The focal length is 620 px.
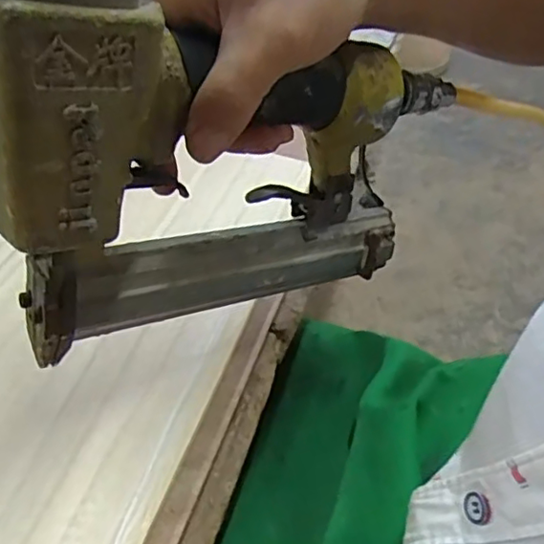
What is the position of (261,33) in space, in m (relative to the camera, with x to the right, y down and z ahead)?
(-0.004, -0.089, 0.226)

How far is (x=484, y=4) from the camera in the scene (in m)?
0.31

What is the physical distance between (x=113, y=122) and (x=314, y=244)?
0.501 ft

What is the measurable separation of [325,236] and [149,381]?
0.403ft

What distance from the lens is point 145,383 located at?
327 mm

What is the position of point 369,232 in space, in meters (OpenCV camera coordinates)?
(0.056, -0.023, 0.359)

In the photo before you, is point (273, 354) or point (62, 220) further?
point (273, 354)

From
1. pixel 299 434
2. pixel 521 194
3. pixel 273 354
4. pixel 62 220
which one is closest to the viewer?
pixel 62 220

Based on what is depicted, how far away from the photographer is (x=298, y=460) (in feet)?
1.38

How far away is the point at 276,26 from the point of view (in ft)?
0.74

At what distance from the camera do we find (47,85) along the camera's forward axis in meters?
0.19

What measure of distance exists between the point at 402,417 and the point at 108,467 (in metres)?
0.16

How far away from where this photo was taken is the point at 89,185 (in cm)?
21.4

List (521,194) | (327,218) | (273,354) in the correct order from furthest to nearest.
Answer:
(521,194), (273,354), (327,218)

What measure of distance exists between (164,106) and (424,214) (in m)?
1.45

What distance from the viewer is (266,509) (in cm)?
39.5

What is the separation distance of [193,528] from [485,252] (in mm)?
1359

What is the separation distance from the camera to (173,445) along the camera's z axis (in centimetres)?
30.3

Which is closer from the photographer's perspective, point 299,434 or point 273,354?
point 273,354

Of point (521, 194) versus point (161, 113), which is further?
point (521, 194)

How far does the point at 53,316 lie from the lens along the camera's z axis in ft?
0.83

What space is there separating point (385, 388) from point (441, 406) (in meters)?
0.04

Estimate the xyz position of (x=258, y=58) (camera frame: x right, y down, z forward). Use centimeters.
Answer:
(-0.5, -7.9, 22.6)
